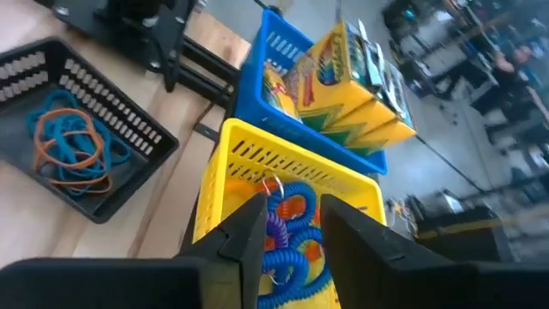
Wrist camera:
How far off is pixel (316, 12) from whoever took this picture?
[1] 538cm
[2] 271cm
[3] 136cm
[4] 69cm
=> [2]
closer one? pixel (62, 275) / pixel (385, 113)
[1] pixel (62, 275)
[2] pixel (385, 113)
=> [1]
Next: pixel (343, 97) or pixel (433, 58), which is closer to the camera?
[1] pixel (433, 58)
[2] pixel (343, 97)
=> [2]
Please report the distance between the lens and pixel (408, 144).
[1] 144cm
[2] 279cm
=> [2]
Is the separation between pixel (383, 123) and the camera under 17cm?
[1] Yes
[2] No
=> [2]
